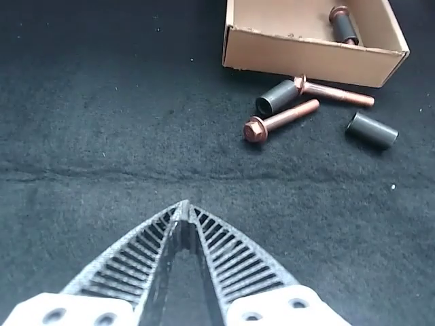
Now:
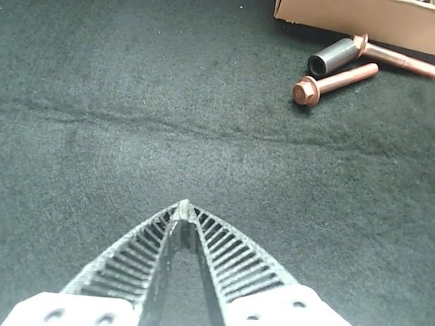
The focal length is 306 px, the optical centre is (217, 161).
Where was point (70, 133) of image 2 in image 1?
[31, 192]
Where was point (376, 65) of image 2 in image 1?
[316, 101]
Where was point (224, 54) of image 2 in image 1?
[178, 103]
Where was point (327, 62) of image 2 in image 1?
[271, 102]
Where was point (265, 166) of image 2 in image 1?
[223, 204]
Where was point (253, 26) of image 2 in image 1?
[204, 75]
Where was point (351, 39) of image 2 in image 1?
[292, 80]
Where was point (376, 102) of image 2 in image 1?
[320, 133]
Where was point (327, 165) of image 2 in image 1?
[281, 196]
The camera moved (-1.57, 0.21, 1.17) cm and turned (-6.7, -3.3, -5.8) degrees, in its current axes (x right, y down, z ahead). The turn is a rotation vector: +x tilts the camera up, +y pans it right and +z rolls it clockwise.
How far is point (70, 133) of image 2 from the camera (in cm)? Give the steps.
Match in image 1: (31, 192)
Lens distortion: small
Without the rotation = (31, 192) rotated by (6.7, 3.3, 5.8) degrees = (54, 138)
Parallax in x = 54 - 70 = -16 px
Pixels from centre = 54 - 217 = -163 px
Depth = (focal length * move right - pixels from centre * move ahead) / parallax = (306 * (-1.57) - (-163) * 1.17) / (-16) = (-480.42 - (-190.71)) / (-16) = -289.71 / (-16) = 18.1 cm
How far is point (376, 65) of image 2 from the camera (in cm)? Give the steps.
Match in image 1: (316, 101)
Lens distortion: small
Without the rotation = (316, 101) rotated by (6.7, 3.3, 5.8) degrees = (347, 73)
Parallax in x = 347 - 376 = -29 px
Pixels from centre = 347 - 217 = 130 px
Depth = (focal length * move right - pixels from centre * move ahead) / parallax = (306 * (-1.57) - 130 * 1.17) / (-29) = (-480.42 - 152.1) / (-29) = -632.52 / (-29) = 21.8 cm
